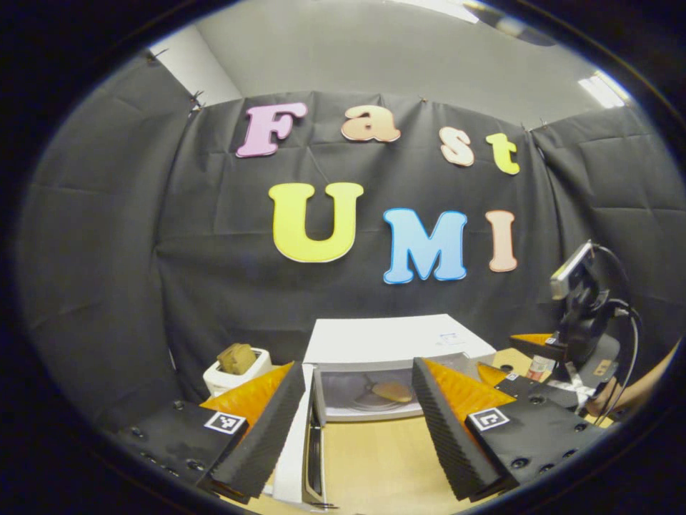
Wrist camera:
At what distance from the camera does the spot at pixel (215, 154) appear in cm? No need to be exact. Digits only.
76
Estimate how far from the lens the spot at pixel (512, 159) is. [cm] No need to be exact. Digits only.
85
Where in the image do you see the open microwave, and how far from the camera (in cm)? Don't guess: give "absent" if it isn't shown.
(392, 337), 52 cm
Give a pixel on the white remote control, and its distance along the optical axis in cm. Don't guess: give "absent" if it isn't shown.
absent
